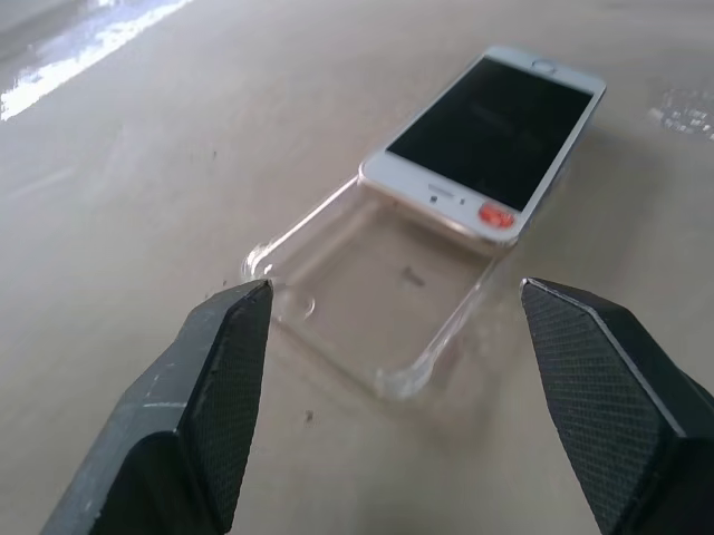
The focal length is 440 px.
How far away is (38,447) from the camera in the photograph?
0.100 meters

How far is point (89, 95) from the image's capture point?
0.632 feet

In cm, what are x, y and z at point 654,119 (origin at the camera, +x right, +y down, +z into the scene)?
(13.9, -7.0, 20.4)

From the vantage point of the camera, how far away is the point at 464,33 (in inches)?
9.78

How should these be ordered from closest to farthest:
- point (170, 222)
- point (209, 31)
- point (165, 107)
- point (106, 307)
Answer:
point (106, 307) → point (170, 222) → point (165, 107) → point (209, 31)

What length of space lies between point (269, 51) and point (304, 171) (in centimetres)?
9.6

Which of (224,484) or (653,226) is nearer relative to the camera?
(224,484)

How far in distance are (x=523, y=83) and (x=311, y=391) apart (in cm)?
15.5

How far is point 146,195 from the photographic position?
0.155 m

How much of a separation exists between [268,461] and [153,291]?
0.062 metres

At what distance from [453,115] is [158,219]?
11.5 centimetres

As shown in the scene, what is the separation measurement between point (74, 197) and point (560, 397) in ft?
0.534

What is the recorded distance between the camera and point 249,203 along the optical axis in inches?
6.10

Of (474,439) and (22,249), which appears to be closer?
(474,439)

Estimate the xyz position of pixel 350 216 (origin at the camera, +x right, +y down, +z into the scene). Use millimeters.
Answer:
(-2, -18, 154)

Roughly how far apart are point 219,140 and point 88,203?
0.054 m

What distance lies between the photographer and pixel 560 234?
6.11 inches

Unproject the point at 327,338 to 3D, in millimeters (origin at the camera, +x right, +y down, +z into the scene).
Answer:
(-9, 19, 124)

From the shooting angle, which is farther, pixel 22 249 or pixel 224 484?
pixel 22 249

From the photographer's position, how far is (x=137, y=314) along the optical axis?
12.4 centimetres

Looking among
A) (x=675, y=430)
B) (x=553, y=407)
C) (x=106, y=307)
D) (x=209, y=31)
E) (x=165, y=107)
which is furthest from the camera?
(x=209, y=31)

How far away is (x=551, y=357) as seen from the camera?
0.089 meters

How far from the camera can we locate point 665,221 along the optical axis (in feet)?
0.524
